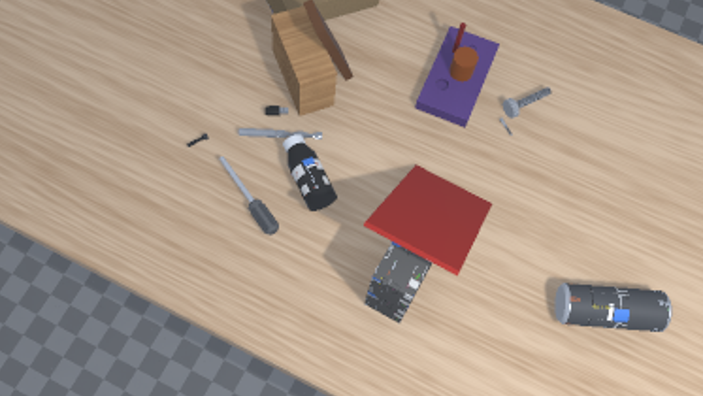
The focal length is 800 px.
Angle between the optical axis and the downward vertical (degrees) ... 24
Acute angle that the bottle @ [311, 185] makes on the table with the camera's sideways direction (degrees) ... 65
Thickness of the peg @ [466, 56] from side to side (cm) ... 3.5
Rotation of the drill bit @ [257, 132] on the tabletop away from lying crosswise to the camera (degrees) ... 2
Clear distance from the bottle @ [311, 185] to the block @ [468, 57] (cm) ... 17.0
